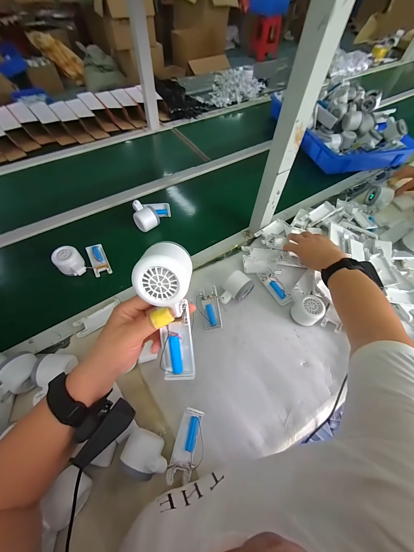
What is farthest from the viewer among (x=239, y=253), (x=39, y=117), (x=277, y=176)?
(x=39, y=117)

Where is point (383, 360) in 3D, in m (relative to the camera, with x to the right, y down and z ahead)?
(0.211, 0.102, 0.254)

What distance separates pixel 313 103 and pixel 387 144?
2.136 feet

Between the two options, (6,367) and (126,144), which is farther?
(126,144)

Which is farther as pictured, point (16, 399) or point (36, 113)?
point (36, 113)

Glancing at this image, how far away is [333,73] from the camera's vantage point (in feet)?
3.971

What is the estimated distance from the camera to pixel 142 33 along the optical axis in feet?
2.230

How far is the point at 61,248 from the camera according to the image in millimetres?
501

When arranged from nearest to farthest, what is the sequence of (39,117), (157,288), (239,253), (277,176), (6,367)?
(157,288) < (6,367) < (277,176) < (239,253) < (39,117)

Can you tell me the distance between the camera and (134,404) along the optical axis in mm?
377

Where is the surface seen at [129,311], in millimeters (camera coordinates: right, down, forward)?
(-93, 44, 255)

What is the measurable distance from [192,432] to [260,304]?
0.982ft

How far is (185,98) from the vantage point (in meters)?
1.024

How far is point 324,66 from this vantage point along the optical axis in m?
0.345

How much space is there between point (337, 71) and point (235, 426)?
1.694 m

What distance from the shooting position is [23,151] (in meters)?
0.762

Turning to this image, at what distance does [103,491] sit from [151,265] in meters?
0.387

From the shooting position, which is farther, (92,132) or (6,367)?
(92,132)

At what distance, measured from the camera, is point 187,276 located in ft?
0.768

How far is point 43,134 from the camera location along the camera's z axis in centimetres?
79.8

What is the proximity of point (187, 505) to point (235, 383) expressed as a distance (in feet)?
0.651

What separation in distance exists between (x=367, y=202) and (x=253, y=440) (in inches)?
29.20

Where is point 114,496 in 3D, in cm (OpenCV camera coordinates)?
(-14.9, 35.8, 32.2)
